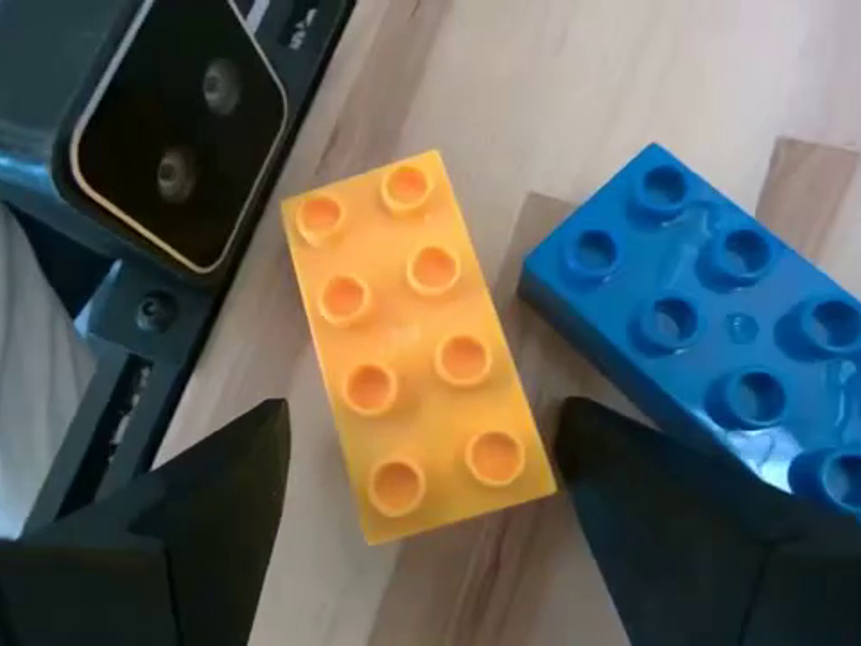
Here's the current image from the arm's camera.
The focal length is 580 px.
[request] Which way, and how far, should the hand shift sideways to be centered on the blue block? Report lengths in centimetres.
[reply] Looks like 3.9 cm to the right.
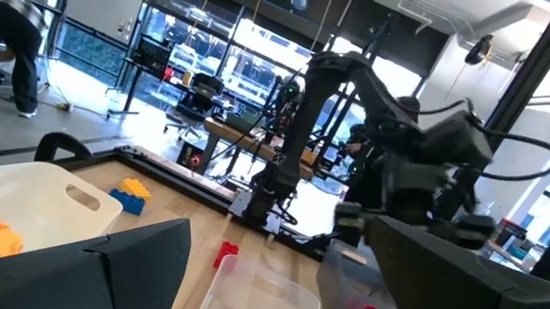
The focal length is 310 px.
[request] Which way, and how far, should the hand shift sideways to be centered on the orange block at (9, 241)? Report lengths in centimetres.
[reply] Looks like 24.2 cm to the left.
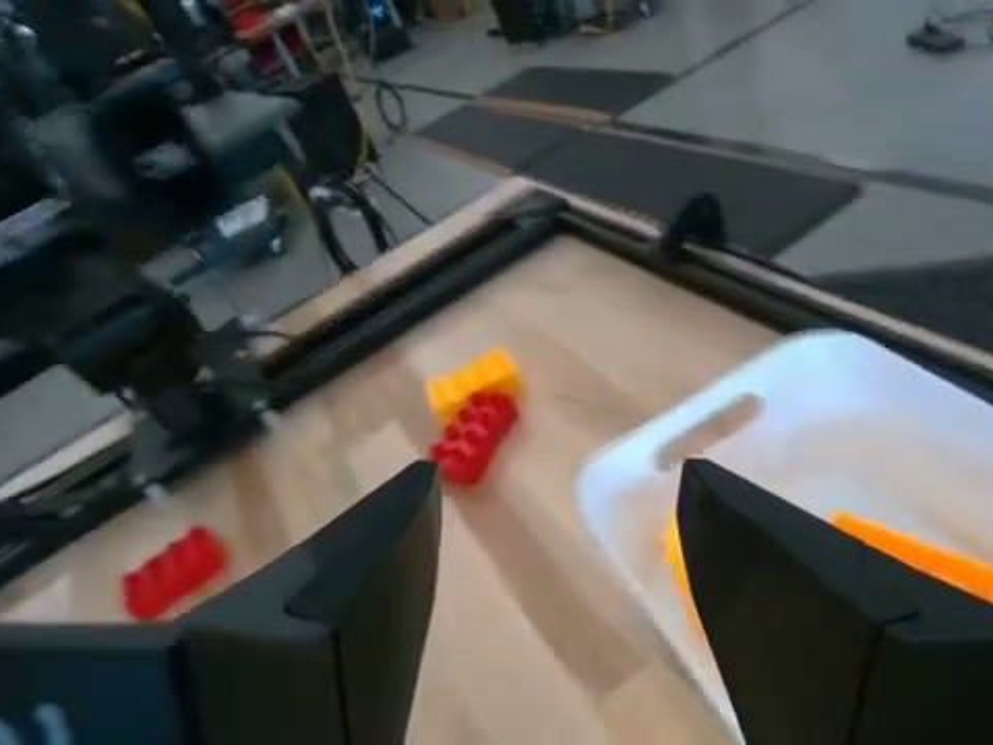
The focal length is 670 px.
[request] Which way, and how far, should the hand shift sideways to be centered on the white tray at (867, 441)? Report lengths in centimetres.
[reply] Looks like 15.3 cm to the right.
